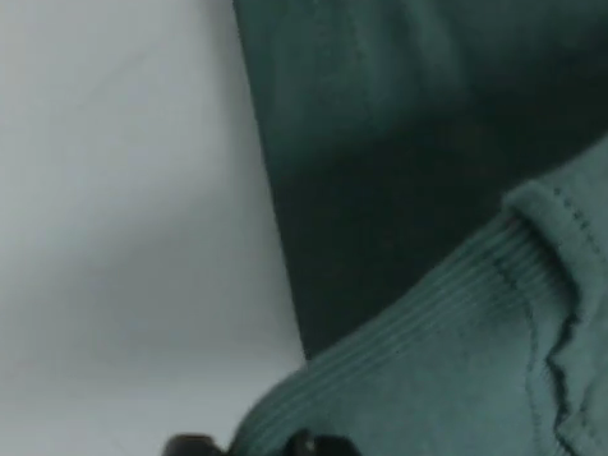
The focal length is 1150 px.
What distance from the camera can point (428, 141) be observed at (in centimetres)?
22.2

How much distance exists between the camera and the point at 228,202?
0.222m

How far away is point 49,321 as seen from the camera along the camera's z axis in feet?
0.734

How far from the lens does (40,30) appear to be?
0.214 m

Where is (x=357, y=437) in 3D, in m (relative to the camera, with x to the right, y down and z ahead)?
(0.006, 0.024, 0.133)

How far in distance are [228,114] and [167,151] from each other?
0.014m

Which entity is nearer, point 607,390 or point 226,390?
point 607,390

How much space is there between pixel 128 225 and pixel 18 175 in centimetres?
2.3

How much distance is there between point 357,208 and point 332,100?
2.1cm

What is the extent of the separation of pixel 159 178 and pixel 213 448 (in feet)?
0.380

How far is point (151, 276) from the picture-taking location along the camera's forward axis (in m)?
0.224

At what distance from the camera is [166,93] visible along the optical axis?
21.8 centimetres

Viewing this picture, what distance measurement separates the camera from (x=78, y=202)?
220mm

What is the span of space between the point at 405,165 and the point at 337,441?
114 millimetres

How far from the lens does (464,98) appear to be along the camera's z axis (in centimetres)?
22.3

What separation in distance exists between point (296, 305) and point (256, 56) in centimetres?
4.9

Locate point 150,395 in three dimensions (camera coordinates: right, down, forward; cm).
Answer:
(-3.1, 3.3, 22.8)

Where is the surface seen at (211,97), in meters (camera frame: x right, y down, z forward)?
(-0.018, -0.025, 0.219)

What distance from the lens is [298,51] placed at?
21.7cm
